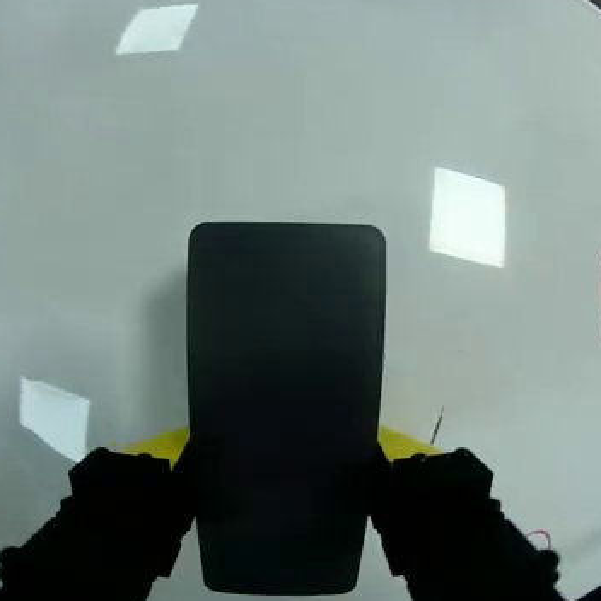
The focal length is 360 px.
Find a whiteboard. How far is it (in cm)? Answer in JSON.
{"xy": [221, 91], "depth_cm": 16.2}
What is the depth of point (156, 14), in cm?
16.6
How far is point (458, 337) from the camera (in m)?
0.153
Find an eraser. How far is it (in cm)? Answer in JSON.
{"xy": [285, 400], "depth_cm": 9.2}
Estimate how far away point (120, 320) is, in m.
0.159
